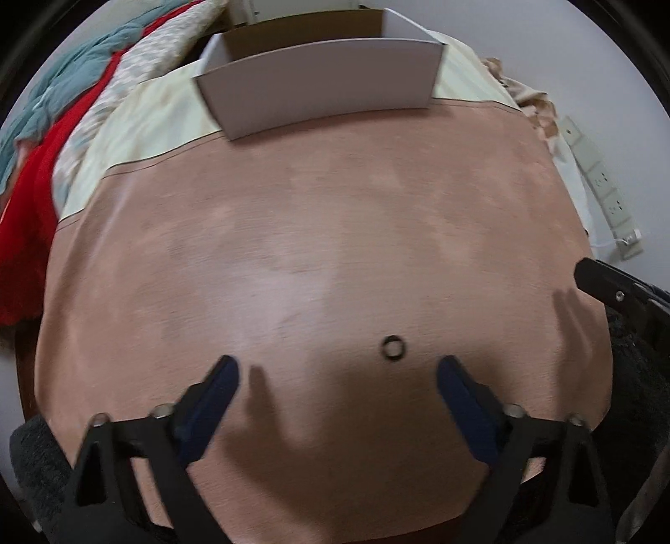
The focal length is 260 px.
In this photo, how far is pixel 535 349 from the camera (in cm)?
12.2

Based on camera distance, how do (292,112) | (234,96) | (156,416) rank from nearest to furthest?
1. (156,416)
2. (234,96)
3. (292,112)

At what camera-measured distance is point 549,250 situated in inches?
5.50

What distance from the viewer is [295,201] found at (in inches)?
6.11

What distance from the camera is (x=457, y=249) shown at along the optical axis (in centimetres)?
14.2

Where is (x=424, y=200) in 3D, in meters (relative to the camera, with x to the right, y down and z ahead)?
(0.056, -0.054, 0.152)

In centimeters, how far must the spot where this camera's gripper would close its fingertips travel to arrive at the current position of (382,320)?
2.9

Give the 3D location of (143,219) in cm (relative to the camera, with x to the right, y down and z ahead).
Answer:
(-15.6, -5.2, 16.0)

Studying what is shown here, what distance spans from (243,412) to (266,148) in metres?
0.180

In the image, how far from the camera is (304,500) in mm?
107

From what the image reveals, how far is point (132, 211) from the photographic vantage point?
0.533 feet

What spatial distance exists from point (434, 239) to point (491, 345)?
0.072m

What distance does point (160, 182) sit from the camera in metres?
0.169

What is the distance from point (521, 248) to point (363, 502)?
7.37 inches

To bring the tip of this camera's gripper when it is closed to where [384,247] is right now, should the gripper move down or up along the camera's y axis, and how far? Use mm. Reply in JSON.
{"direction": "up", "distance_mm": 56}

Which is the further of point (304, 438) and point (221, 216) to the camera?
point (221, 216)

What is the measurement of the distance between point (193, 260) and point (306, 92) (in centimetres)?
14.5

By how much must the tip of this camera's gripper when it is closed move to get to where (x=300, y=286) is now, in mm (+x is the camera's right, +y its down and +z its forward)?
(-20, -34, 10)

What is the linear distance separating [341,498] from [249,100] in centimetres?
26.6

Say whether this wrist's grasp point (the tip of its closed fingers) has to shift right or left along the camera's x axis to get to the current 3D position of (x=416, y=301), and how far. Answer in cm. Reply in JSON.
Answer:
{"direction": "right", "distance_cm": 4.4}

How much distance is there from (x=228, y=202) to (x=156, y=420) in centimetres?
14.1

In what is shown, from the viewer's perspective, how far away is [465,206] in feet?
0.493

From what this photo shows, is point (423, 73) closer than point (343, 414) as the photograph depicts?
No

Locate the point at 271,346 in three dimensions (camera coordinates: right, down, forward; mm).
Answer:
(-35, 34, 132)

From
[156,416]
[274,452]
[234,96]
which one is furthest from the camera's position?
[234,96]

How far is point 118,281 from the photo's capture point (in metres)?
0.147

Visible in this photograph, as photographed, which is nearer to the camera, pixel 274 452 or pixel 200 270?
pixel 274 452
